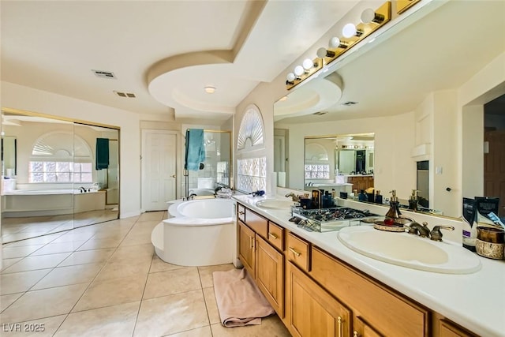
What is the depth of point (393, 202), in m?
1.263
